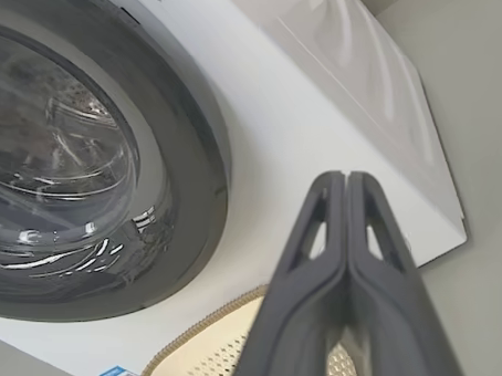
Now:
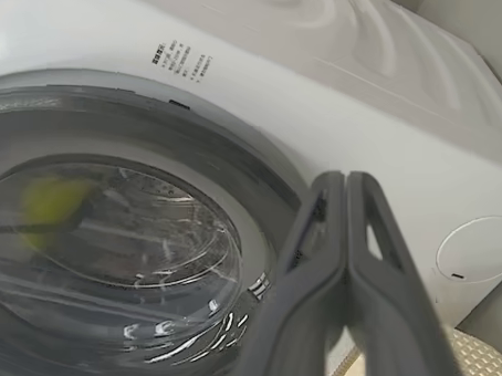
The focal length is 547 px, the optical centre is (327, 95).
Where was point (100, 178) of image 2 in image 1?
[15, 59]
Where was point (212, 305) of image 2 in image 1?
[89, 228]
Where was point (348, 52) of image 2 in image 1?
[310, 28]
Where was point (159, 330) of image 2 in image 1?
[23, 237]
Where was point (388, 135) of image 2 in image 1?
[323, 120]
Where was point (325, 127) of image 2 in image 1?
[266, 91]
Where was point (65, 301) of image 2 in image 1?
out of view
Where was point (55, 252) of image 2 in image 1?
out of view
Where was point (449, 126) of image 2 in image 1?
[379, 132]
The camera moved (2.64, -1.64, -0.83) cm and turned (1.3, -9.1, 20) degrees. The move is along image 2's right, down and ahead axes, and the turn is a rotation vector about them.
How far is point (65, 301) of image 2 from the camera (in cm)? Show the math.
Match in image 1: out of view, so can't triangulate
Depth ≈ 62.2 cm
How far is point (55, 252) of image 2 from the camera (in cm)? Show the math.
Match in image 1: out of view, so can't triangulate
Depth ≈ 59.5 cm
